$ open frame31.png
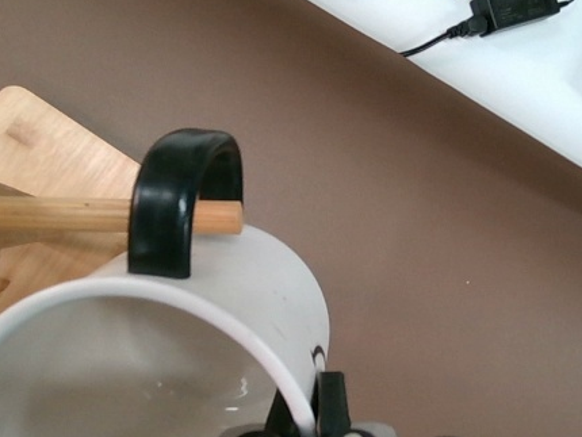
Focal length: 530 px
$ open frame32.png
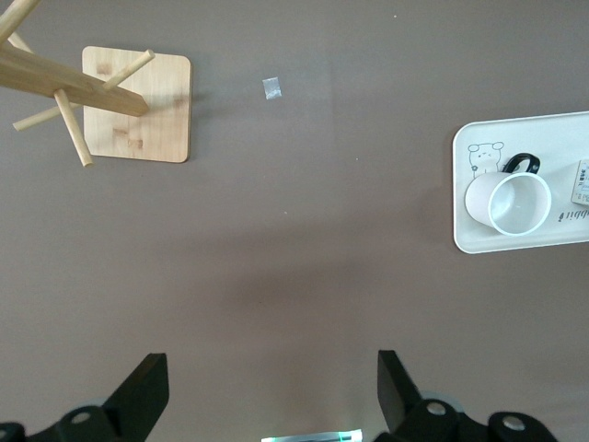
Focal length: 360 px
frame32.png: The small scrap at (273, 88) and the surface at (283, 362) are 47 centimetres apart.
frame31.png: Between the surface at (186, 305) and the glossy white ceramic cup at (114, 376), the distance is 8 centimetres.
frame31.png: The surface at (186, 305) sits 12 centimetres from the camera.
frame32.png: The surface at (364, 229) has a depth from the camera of 60 centimetres.
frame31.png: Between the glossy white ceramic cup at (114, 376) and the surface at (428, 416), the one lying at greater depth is the surface at (428, 416).
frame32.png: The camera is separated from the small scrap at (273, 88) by 55 centimetres.
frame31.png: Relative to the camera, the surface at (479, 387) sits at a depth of 57 centimetres.
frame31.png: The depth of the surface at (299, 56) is 51 centimetres.
